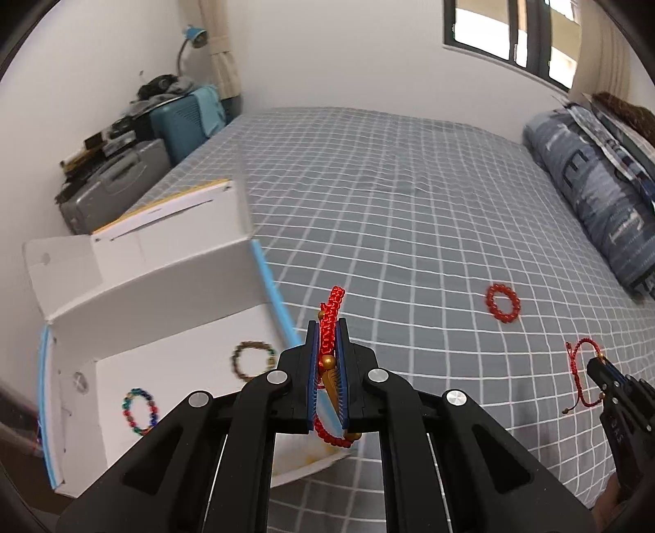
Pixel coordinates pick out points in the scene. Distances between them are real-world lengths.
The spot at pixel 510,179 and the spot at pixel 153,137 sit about 1.35 m from each other.
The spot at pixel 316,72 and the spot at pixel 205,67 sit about 0.55 m from each other.
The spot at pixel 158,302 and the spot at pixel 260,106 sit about 1.17 m from each other.
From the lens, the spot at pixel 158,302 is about 0.26 m away.
